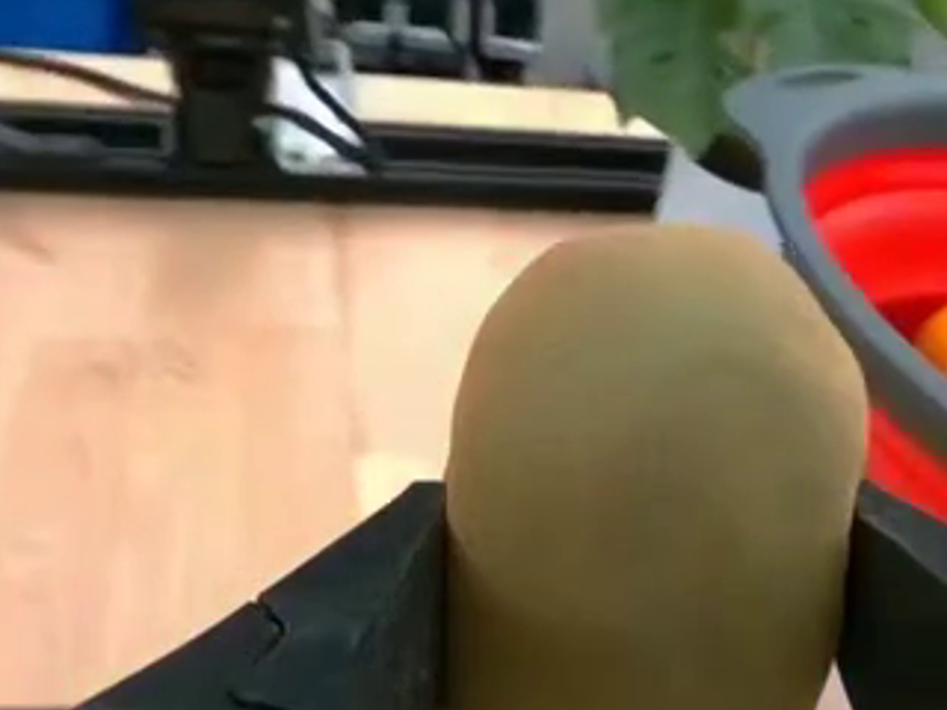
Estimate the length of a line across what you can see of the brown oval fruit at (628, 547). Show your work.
Real size ≈ 3.8 cm
Endpoints: (448, 520), (843, 581)
Size in pixels = √((843 − 448)² + (581 − 520)²) = 400 px
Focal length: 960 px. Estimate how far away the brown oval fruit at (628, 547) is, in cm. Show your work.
Distance from the camera = focal length × real size / size in pixels = 960 × 3.8 / 400 = 9.1 cm
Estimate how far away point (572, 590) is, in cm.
8.7
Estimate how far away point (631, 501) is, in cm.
8.5
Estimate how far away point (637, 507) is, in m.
0.09
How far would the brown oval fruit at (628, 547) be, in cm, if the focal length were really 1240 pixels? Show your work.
Distance from the camera = focal length × real size / size in pixels = 1240 × 3.8 / 400 = 11.8 cm
